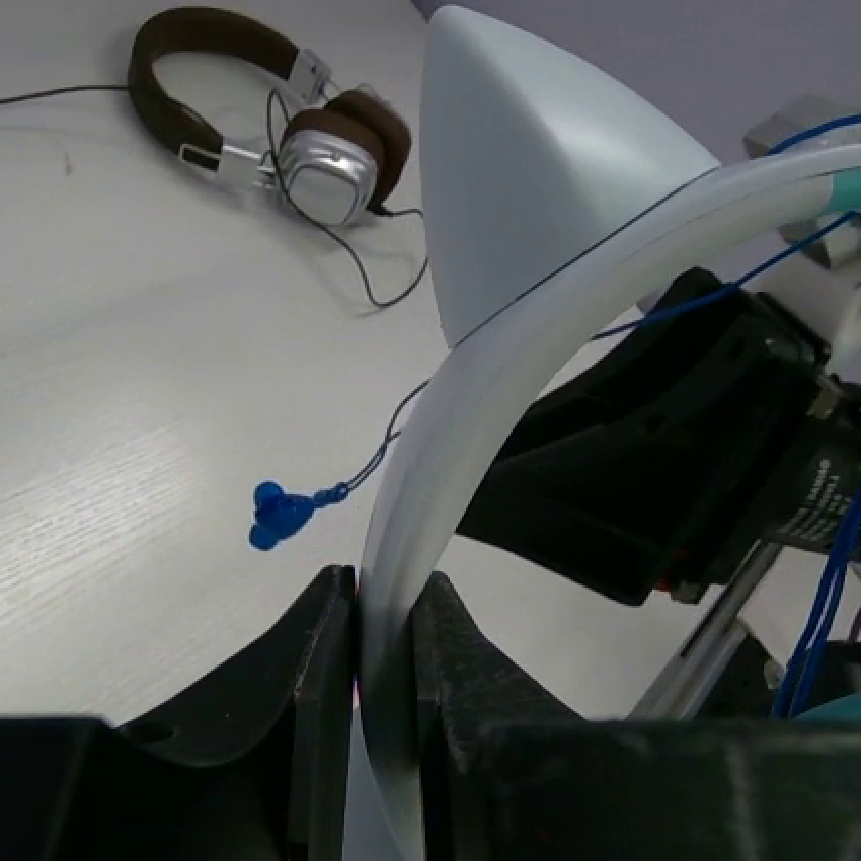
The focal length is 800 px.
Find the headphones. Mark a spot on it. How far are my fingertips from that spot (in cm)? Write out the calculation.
Where the fingertips would meet: pixel (383, 584), depth ≈ 14.9 cm
Headphones: pixel (339, 161), depth ≈ 53.9 cm
Ahead = object depth − fingertip depth = 53.9 − 14.9 = 39.0 cm
Right of the fingertips ≈ -4.6 cm
Down from the fingertips ≈ -24.6 cm
Total distance = √(ahead² + right² + down²) = √(39.0² + (-4.6)² + (-24.6)²) = 46.3 cm
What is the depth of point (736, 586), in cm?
67.9
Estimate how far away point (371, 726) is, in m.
0.127
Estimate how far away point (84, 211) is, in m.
0.489
